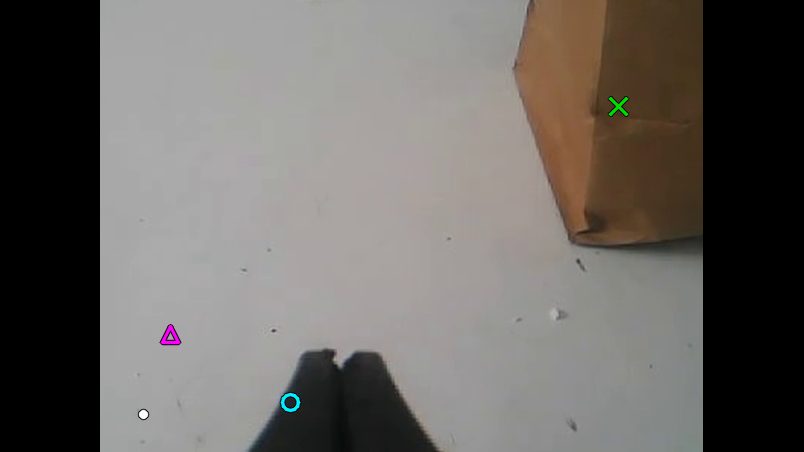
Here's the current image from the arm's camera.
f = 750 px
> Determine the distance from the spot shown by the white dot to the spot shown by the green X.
Between the spot shown by the white dot and the spot shown by the green X, the distance is 209 mm.
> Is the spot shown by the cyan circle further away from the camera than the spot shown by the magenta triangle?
No
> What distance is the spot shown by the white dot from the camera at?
The depth at the spot shown by the white dot is 276 mm.
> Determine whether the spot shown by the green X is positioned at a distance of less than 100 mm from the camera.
No
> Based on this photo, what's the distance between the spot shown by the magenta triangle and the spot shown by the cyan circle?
The spot shown by the magenta triangle and the spot shown by the cyan circle sit about 223 mm from each other.
